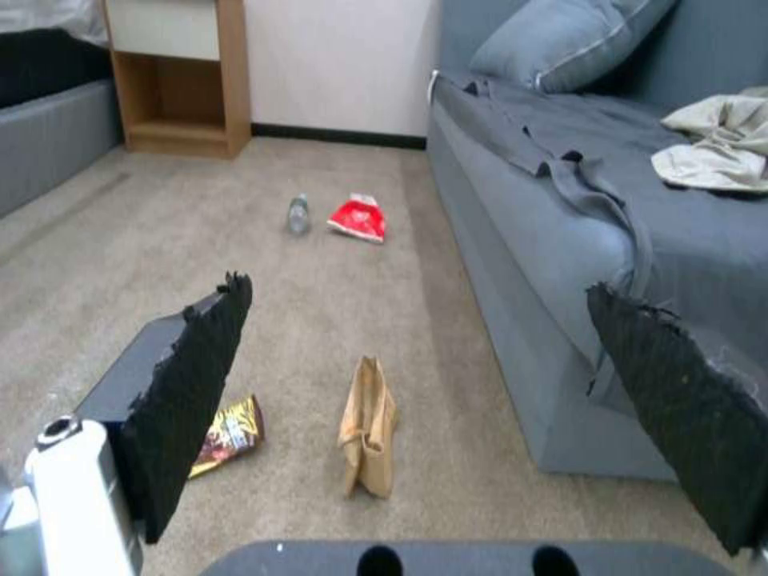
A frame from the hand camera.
width of the red packet near (358, 217)? I need it in inches. No need to be exact. Tell me briefly. Answer: About 6 inches, judging by the image.
What's the distance between the tan paper bag near (374, 449) and the bottle near (300, 209)? I need it in inches. No need to be exact. Answer in a sentence. Answer: I get 28 inches.
At what distance from the camera does the tan paper bag near (374, 449) appear? I need it in inches. No need to be exact. Tell me briefly. Answer: 20 inches, roughly.
